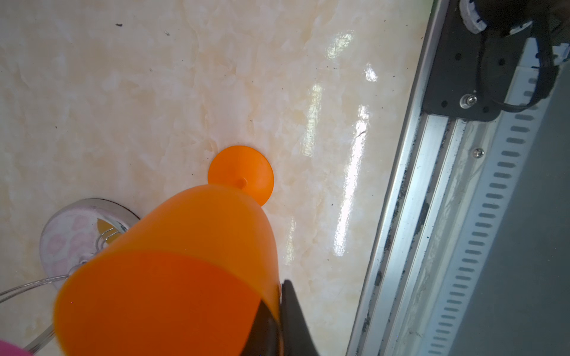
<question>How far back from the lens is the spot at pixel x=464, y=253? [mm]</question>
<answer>237</answer>
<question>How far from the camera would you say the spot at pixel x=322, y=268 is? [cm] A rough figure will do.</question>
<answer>25</answer>
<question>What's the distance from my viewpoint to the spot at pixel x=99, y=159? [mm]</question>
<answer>241</answer>
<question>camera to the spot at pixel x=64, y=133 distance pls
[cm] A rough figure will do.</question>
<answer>24</answer>
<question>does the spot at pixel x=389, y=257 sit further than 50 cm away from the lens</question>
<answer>No</answer>
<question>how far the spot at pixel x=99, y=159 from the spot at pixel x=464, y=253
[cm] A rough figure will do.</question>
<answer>45</answer>
